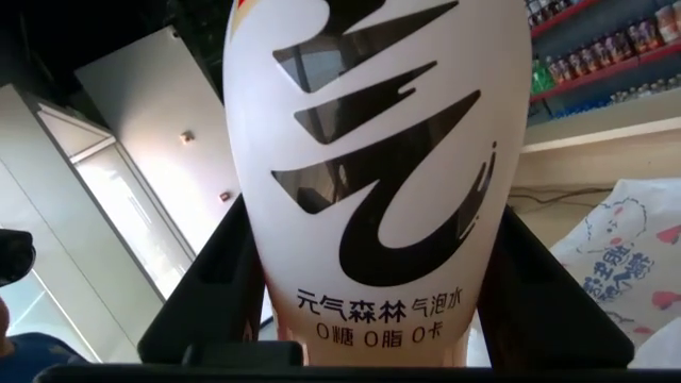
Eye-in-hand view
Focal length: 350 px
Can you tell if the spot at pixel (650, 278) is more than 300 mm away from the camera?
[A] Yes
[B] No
[A]
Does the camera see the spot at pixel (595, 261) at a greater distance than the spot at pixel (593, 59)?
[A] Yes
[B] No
[B]
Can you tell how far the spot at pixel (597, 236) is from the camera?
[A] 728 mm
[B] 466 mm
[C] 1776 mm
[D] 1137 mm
[B]
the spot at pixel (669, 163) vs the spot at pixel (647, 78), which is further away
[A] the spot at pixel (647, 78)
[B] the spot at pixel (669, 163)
[A]
